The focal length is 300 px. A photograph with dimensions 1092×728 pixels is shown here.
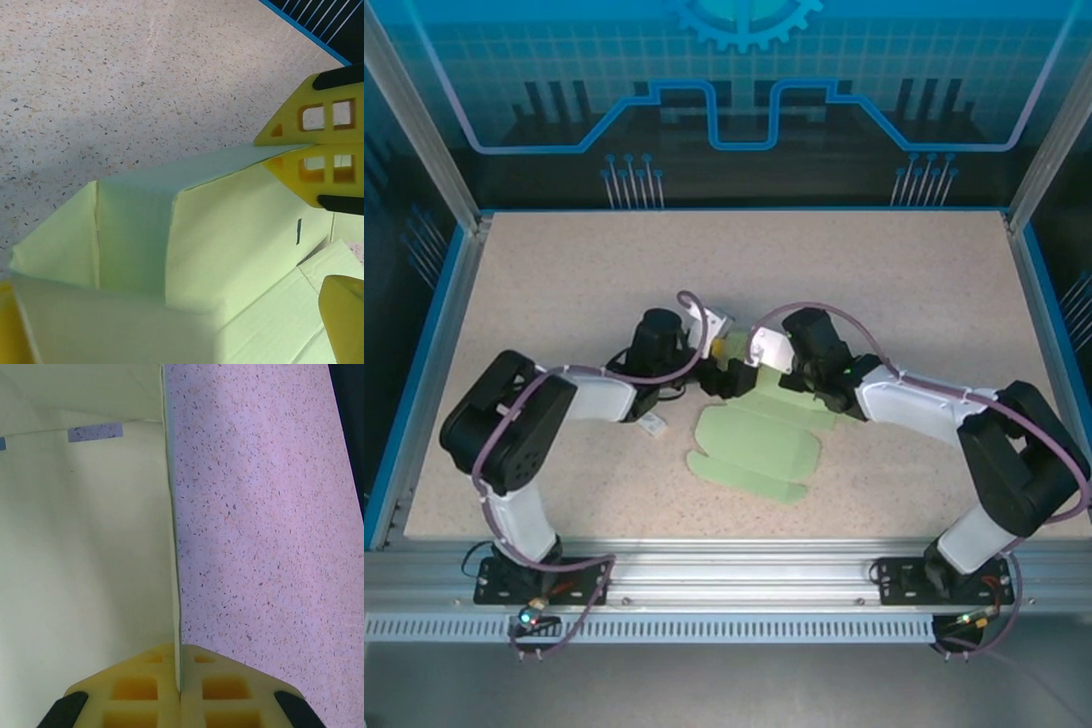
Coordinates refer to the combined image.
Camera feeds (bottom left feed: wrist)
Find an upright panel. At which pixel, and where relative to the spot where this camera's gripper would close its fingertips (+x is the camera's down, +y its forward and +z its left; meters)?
[45, 553], offset (-0.031, 0.057, 0.069)

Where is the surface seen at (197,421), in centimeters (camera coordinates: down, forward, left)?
(-9.5, 22.6, -1.2)

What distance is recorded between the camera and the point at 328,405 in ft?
1.23

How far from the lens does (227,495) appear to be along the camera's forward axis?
9.53 inches

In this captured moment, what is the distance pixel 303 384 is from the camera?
335mm

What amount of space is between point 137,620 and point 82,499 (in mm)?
75

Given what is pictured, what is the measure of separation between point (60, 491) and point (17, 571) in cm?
4.7

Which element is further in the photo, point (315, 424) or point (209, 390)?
point (315, 424)

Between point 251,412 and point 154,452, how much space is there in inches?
5.06

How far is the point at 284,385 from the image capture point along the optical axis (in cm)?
30.9

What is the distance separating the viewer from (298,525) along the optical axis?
12.14 inches

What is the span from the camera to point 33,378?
0.15 meters

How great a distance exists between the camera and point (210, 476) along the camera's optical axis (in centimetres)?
23.1

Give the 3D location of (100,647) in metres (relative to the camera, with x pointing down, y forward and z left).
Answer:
(0.055, 0.158, 0.044)

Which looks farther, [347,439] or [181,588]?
[347,439]

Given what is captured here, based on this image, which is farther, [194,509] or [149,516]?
[194,509]

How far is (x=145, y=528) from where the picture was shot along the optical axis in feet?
0.60

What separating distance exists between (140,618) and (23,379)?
5.54 inches
